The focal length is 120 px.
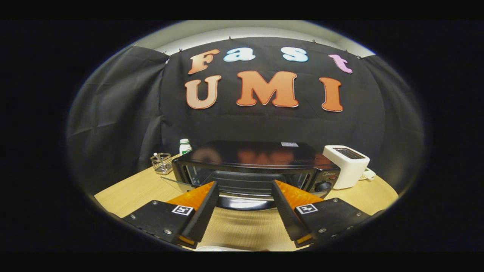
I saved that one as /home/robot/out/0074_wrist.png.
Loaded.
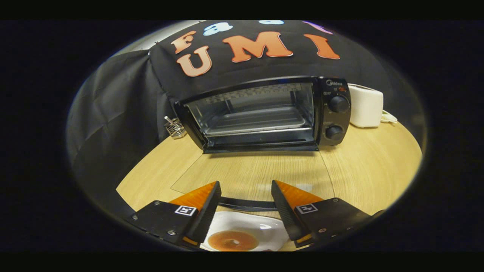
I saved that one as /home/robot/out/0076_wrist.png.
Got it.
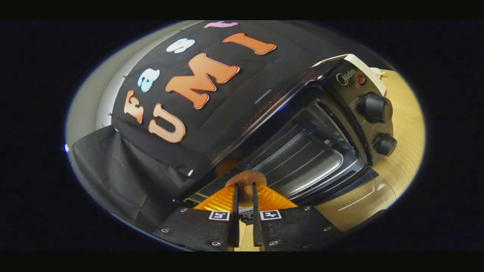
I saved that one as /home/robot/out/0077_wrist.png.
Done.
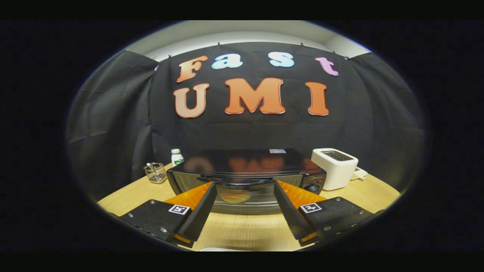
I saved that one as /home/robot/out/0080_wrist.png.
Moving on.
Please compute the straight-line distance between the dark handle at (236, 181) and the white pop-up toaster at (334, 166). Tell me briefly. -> 33.3 centimeters
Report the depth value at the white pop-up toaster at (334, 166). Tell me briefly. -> About 32.9 centimeters from the camera.
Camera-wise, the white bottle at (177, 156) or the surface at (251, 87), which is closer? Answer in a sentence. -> The nearer one is the white bottle at (177, 156).
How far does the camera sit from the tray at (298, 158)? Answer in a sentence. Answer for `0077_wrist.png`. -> The camera is 21.0 centimeters from the tray at (298, 158).
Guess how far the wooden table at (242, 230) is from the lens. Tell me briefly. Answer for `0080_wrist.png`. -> Roughly 23.8 centimeters from the viewpoint.
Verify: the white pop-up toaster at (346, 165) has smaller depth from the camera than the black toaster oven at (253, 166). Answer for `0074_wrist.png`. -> No
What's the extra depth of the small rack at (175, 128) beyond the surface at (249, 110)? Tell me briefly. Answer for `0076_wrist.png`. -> Just about 17.9 centimeters.
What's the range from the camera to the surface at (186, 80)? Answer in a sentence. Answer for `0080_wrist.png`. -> I'd say 69.9 centimeters.
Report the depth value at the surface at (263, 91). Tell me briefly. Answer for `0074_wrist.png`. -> About 63.6 centimeters.
